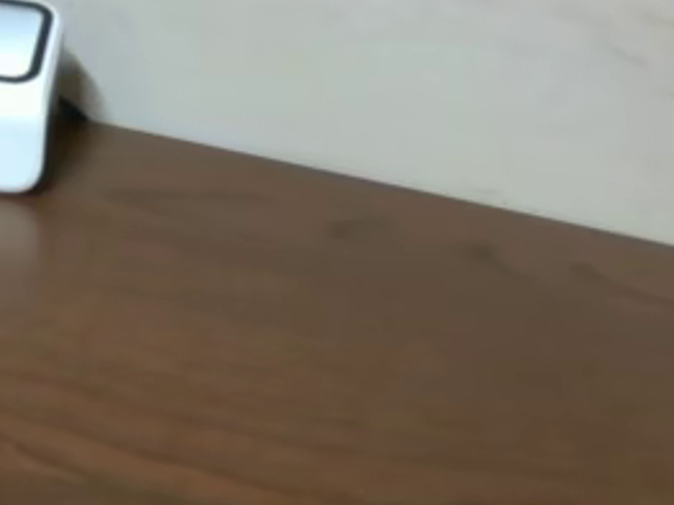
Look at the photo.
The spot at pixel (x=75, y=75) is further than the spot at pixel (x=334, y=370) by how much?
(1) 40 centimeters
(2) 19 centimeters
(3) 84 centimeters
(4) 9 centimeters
(2)
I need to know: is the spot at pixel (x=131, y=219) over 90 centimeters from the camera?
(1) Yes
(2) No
(2)
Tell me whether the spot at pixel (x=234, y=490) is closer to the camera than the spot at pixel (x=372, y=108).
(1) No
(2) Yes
(2)
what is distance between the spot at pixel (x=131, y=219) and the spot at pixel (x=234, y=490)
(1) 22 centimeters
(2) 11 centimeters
(1)
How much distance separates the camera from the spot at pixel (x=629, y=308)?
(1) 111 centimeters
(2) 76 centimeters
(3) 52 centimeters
(3)
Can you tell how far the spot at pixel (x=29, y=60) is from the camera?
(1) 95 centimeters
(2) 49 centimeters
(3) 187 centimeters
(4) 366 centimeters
(2)
